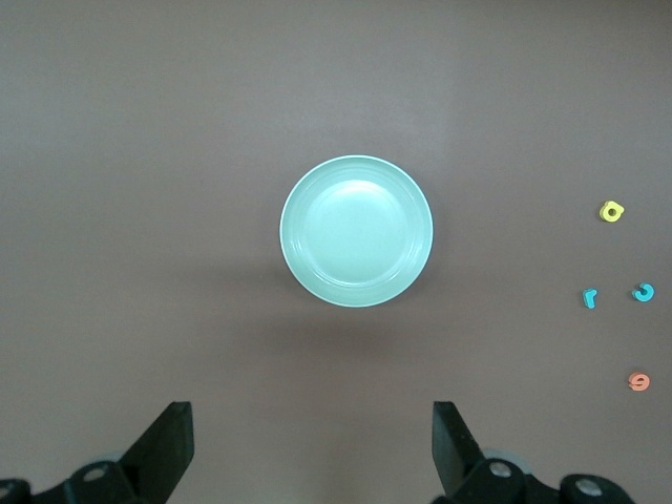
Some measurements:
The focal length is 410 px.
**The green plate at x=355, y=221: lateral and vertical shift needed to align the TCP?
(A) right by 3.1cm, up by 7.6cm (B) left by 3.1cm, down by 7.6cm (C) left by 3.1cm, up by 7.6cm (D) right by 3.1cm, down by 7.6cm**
(A)

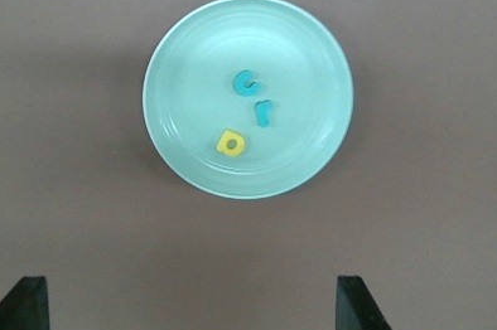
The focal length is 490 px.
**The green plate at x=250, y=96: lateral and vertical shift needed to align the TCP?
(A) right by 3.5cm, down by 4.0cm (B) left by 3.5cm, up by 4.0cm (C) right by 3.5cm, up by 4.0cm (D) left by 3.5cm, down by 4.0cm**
(C)

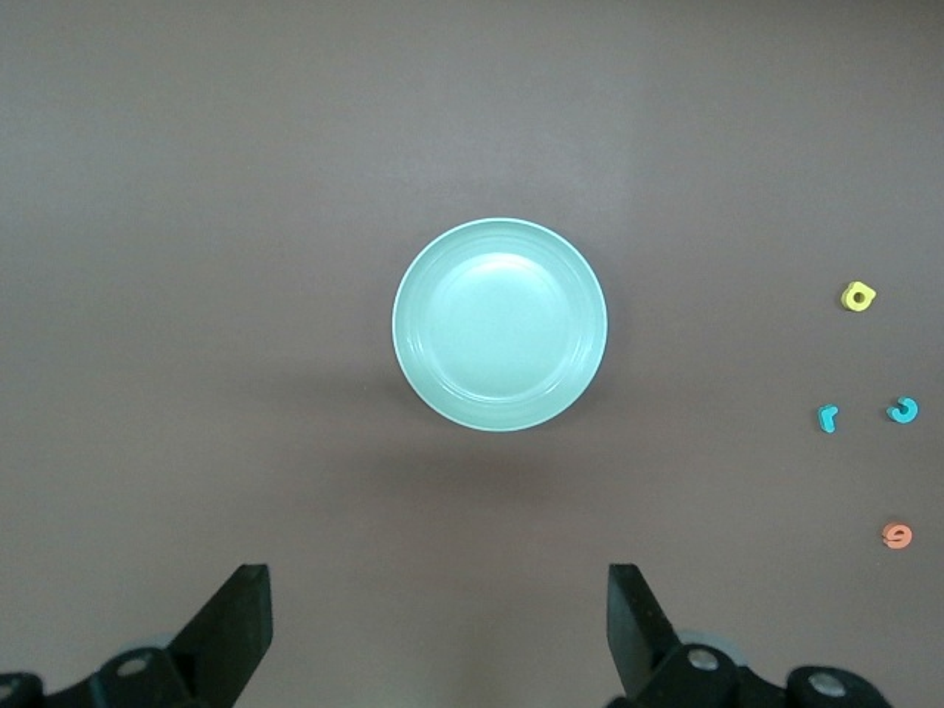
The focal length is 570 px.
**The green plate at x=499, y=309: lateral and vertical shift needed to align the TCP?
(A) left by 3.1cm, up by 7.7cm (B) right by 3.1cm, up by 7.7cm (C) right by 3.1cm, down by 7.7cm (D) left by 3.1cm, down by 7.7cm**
(B)

